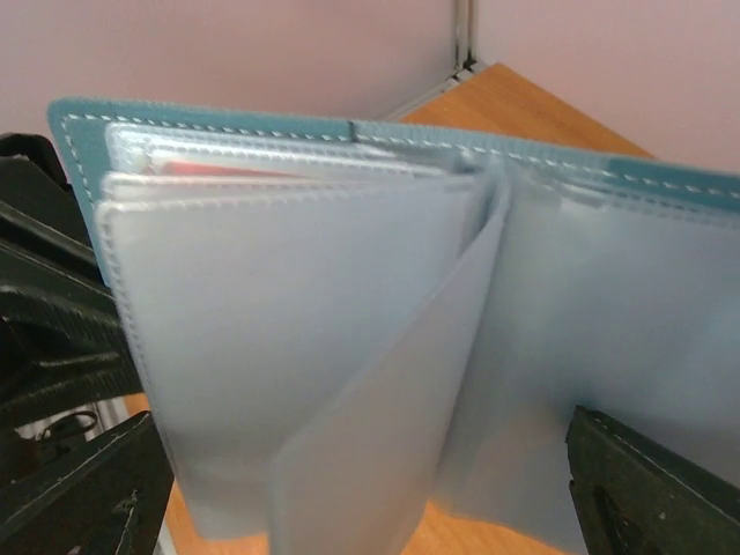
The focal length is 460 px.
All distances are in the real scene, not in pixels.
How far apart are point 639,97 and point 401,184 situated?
60.5 cm

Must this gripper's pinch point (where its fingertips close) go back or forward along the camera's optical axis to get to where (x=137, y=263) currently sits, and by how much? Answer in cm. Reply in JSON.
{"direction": "back", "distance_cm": 2.0}

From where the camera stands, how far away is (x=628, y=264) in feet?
0.238

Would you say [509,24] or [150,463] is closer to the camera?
[150,463]

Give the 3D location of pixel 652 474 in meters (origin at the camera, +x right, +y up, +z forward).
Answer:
(0.042, -0.030, 0.066)

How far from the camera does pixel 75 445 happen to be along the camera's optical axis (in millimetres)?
482

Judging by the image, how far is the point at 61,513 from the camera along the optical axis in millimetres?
62

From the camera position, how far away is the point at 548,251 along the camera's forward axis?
0.076 meters

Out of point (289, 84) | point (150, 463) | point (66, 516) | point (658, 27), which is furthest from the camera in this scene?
point (289, 84)

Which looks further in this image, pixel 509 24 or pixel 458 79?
pixel 458 79

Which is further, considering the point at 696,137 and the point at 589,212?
the point at 696,137

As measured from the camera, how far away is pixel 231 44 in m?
0.545

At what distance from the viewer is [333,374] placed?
0.098 meters

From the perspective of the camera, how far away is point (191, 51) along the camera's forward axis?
0.525m

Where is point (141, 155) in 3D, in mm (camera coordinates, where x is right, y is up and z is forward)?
(-40, 21, 80)

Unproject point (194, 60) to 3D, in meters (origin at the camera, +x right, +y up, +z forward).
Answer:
(-0.204, 0.253, 0.535)

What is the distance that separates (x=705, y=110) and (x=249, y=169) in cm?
58.5

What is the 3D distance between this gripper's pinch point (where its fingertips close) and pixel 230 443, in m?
0.032

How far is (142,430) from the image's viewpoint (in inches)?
3.26

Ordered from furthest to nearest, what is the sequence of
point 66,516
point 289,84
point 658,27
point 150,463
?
point 289,84 > point 658,27 > point 150,463 > point 66,516

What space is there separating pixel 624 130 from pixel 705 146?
0.102 metres

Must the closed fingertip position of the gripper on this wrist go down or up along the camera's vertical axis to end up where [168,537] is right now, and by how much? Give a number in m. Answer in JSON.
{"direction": "down", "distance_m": 0.219}

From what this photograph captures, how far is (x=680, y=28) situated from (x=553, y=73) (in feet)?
0.614

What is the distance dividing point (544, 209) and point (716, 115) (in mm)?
557

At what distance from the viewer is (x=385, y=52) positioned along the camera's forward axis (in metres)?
0.678

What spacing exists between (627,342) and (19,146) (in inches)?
7.28

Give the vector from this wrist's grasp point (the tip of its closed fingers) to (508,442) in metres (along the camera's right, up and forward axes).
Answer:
(0.032, -0.005, 0.010)
